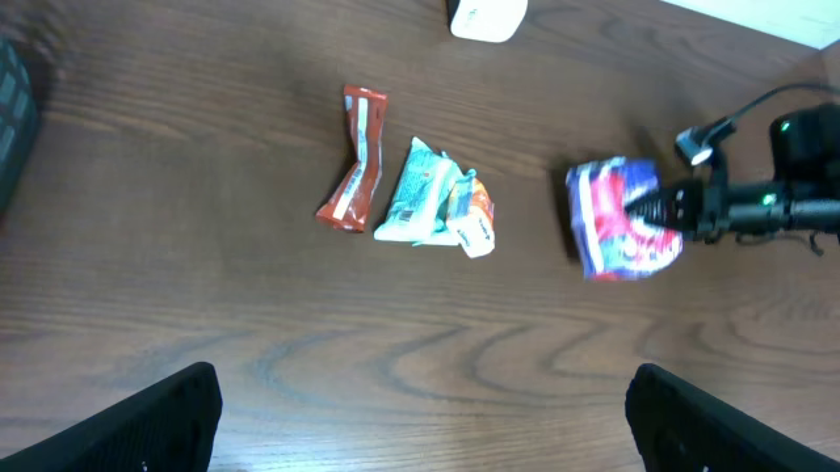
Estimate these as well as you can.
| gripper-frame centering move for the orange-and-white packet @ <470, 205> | 0.047 m right; 0.089 m down. |
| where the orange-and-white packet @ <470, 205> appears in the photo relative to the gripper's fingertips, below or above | Above. |
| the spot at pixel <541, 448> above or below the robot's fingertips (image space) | Below. |
